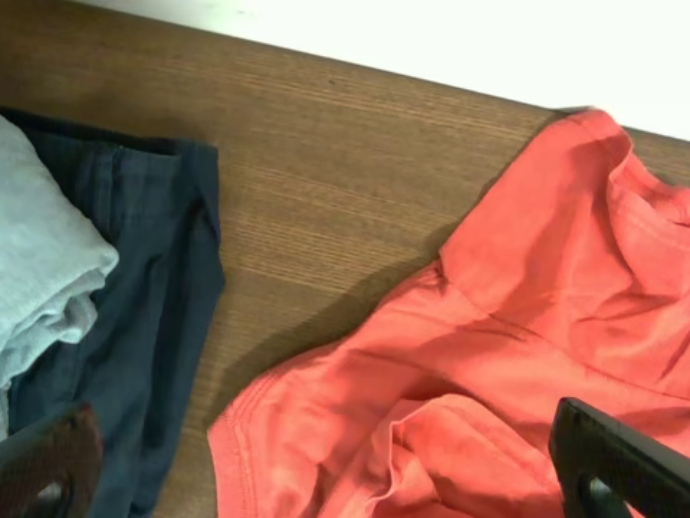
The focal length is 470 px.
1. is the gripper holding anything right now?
no, the gripper is open and doesn't seem to be holding anything.
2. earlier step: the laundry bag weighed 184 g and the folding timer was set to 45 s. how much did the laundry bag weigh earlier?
the laundry bag weighed 184 g.
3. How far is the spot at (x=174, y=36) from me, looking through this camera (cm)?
29.9 centimetres from the camera.
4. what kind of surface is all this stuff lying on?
it's lying on a brown surface with a wood grain look.
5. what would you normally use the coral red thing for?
it looks like a piece of clothing, so it's normally for wearing.
